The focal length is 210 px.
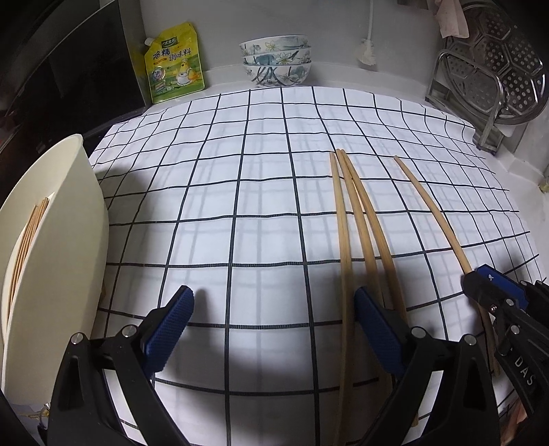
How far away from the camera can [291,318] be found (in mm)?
110

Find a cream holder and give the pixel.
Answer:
(51, 257)

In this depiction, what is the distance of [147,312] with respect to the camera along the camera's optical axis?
4.36 inches

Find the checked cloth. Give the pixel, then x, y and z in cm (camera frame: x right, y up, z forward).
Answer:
(240, 172), at (-3.0, 5.2, 18.1)

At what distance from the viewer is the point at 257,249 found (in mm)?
136

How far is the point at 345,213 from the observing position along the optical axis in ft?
0.491

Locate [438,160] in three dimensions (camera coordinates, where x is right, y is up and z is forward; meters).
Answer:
(0.207, 0.089, 0.196)

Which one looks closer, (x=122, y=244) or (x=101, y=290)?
(x=101, y=290)

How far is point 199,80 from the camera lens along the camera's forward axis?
33.5cm

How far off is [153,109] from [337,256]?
0.437m

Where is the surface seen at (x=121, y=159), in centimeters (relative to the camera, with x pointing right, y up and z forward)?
(-20.5, 9.6, 21.7)

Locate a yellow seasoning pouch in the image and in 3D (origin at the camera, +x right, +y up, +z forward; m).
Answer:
(173, 65), at (-0.210, 0.343, 0.299)

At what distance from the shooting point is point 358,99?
24.9 cm

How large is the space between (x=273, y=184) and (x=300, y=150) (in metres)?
0.056

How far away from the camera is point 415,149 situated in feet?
0.674

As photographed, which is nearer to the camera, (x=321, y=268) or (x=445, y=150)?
(x=321, y=268)

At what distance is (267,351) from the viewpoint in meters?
0.100

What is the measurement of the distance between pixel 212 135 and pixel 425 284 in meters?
0.257

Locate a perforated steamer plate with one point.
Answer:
[516,83]

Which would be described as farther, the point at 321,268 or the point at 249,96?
the point at 249,96

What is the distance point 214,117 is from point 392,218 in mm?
246
